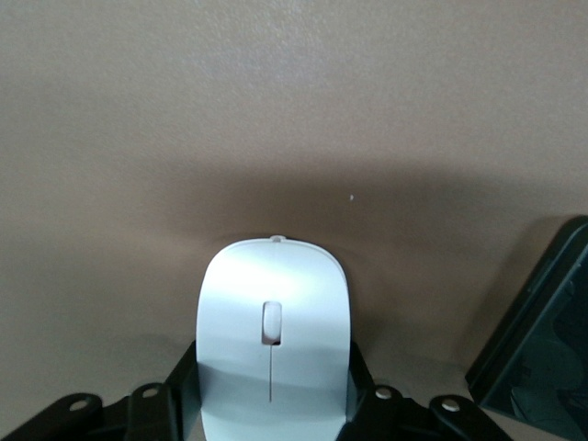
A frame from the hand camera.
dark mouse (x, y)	not in view
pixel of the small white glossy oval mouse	(272, 349)
